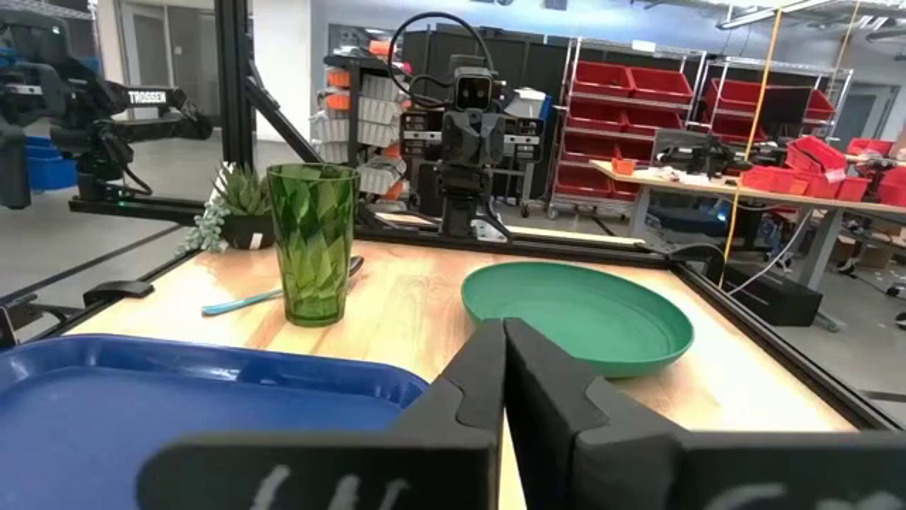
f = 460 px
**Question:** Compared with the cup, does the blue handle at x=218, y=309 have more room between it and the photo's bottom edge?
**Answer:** No.

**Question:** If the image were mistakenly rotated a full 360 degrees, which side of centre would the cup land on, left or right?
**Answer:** Left.

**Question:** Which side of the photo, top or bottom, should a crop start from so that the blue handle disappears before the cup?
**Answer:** Bottom.

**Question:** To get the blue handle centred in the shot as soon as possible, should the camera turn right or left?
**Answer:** Left.

